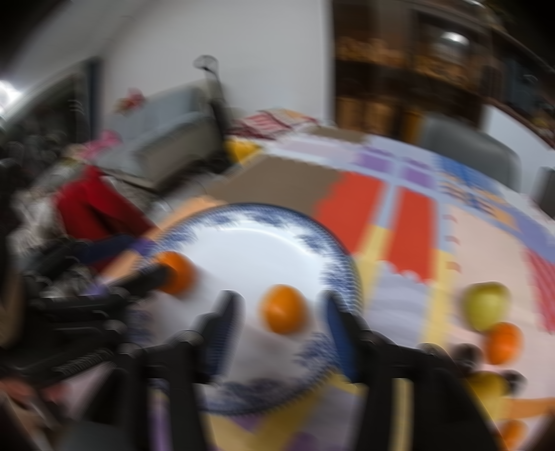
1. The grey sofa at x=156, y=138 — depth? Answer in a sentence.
The grey sofa at x=156, y=138 sits about 130.7 centimeters away.
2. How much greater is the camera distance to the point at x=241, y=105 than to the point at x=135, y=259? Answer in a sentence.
The point at x=241, y=105 is farther by 140.3 centimeters.
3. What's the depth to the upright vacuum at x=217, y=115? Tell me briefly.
Estimated at 154.4 centimeters.
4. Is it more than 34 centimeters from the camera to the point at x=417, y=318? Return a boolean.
false
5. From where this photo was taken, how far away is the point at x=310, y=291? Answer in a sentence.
It's 17.8 centimeters away.
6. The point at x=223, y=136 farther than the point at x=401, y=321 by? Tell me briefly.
155.7 centimeters more distance.
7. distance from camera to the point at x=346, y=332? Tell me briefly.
Maybe 8.1 centimeters.
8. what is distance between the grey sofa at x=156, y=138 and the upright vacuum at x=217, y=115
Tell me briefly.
Somewhere around 55.6 centimeters.
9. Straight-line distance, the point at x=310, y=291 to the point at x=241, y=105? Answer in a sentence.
They're about 193.7 centimeters apart.
